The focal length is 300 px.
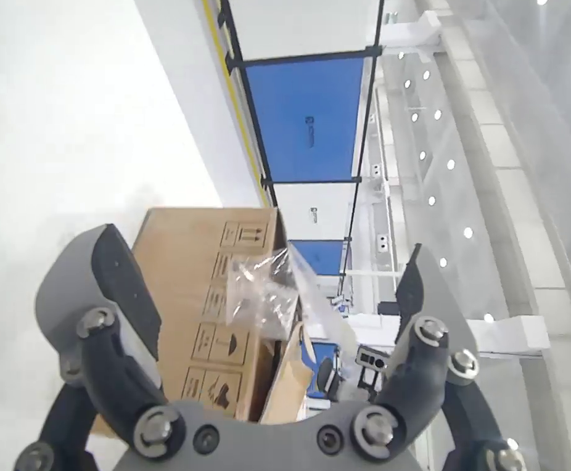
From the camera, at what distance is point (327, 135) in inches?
108.19

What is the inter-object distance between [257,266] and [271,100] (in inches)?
97.64

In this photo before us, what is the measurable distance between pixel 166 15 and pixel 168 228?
61.64 inches

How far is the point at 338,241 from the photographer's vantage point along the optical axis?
432.3cm

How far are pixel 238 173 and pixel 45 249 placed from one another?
7.938 feet

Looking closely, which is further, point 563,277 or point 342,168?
point 563,277

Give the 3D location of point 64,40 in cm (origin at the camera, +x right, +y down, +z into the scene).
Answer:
(-18.4, -16.2, 22.2)

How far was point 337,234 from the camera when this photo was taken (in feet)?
13.64

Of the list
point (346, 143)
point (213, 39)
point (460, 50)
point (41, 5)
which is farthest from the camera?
point (460, 50)

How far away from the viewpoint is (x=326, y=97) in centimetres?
240.9

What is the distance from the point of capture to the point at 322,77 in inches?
89.09

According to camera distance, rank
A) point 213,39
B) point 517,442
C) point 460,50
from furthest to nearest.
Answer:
point 460,50, point 517,442, point 213,39

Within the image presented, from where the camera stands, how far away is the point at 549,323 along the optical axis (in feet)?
19.36

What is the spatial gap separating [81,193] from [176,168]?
17.8cm

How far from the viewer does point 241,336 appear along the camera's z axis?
245 millimetres

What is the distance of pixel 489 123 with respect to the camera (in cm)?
786.7

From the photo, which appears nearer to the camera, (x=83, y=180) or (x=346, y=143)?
(x=83, y=180)

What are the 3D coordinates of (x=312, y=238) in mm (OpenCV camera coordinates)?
(393, 49, 4328)

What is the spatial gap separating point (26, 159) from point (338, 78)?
2444mm

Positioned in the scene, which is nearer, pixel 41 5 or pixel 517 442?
pixel 41 5

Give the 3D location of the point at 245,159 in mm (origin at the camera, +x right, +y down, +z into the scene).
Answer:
(-372, -715, 2763)

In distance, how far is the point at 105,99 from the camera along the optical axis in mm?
273

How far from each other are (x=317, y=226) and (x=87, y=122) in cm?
383.5
